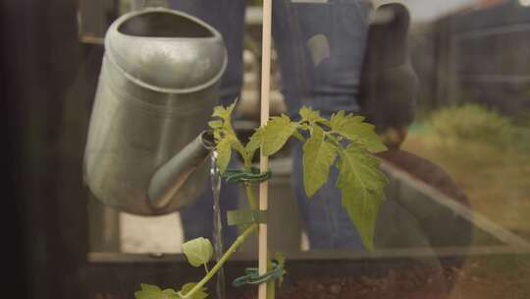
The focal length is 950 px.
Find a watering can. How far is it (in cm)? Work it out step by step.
Pixel: (154, 112)
Endpoints: (134, 212), (172, 10)
Size in pixels = √((172 - 134)² + (212 - 10)²) = 206 px
Real size ≈ 25.7 cm
Depth = focal length × real size / size in pixels = 950 × 25.7 / 206 = 118.5 cm
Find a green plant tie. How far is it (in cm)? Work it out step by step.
Pixel: (257, 277)
Endpoints: (232, 282), (284, 269)
Size in pixels = √((284 - 232)² + (282 - 269)²) = 54 px
Real size ≈ 5.9 cm
Depth = focal length × real size / size in pixels = 950 × 5.9 / 54 = 103.8 cm
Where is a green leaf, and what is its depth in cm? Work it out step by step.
Pixel: (361, 190)
Endpoints: (352, 145), (370, 250)
Size in pixels = √((370 - 352)² + (250 - 145)²) = 107 px
Real size ≈ 10.8 cm
Depth = focal length × real size / size in pixels = 950 × 10.8 / 107 = 95.9 cm
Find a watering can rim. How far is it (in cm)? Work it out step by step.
Pixel: (174, 12)
Endpoints: (106, 34), (227, 65)
Size in pixels = √((227 - 106)² + (65 - 34)²) = 125 px
Real size ≈ 15.7 cm
Depth = focal length × real size / size in pixels = 950 × 15.7 / 125 = 119.3 cm
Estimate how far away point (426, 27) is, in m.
1.313
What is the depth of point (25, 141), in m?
1.289
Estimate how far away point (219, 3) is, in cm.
119.9
